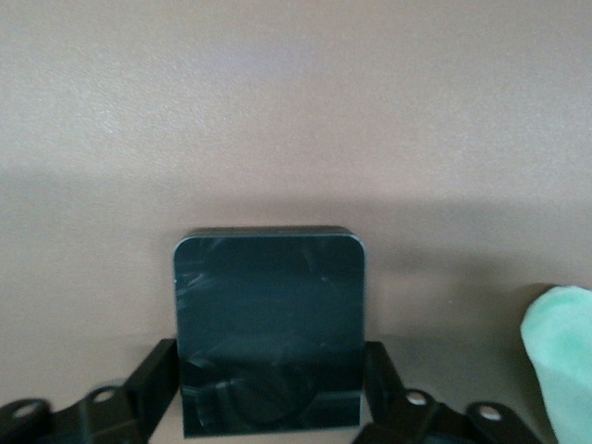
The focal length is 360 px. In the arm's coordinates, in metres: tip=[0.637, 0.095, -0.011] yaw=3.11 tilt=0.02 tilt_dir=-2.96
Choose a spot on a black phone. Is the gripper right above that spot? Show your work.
Black phone: pixel (268, 315)
Going straight down, the gripper lands at: (274, 353)
Gap right in the image ≈ -0.001 m
Gap up in the image ≈ 0.028 m
Image right, in the arm's axes = (cos(yaw), sin(yaw)) = (cos(3.11), sin(3.11)) = (-1.000, 0.032)
Image up, in the arm's axes = (-sin(yaw), cos(yaw)) = (-0.032, -1.000)
Move = gap right · image right + gap up · image up = -0.001 · (-1.000, 0.032) + 0.028 · (-0.032, -1.000) = (0.000, -0.028) m
Target = tip + move = (0.637, 0.095) + (0.000, -0.028) = (0.637, 0.067) m
Distance to move = √(0.000² + (-0.028)²) = 0.028 m
Lined up (within 0.02 m)? 0.028 ≥ 0.02, so no
